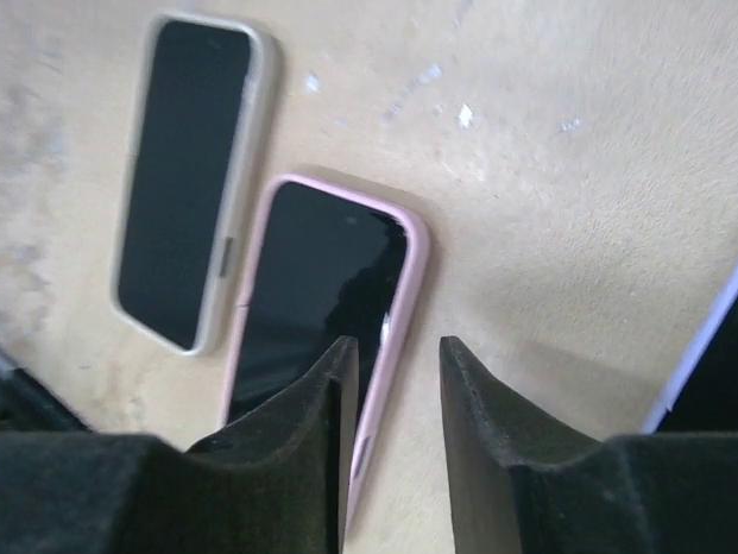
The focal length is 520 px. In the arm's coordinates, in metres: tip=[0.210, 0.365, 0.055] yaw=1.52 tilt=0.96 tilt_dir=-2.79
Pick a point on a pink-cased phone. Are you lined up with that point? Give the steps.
Pink-cased phone: pixel (417, 234)
Going straight down, the gripper lands at: (461, 330)
Offset right in the picture ~ -0.012 m
Offset up in the picture ~ 0.034 m
Picture right, in the arm's axes = (cos(yaw), sin(yaw)) = (cos(1.52), sin(1.52)) = (0.051, 0.999)
Picture up, in the arm's axes = (-sin(yaw), cos(yaw)) = (-0.999, 0.051)
Move = offset right * picture right + offset up * picture up = -0.012 * (0.051, 0.999) + 0.034 * (-0.999, 0.051) = (-0.035, -0.010) m
New position = tip + move = (0.210, 0.365) + (-0.035, -0.010) = (0.175, 0.355) m
Length of the move = sqrt((-0.035)**2 + (-0.010)**2) = 0.036 m
Lined up (within 0.02 m)? 0.036 >= 0.02, so no
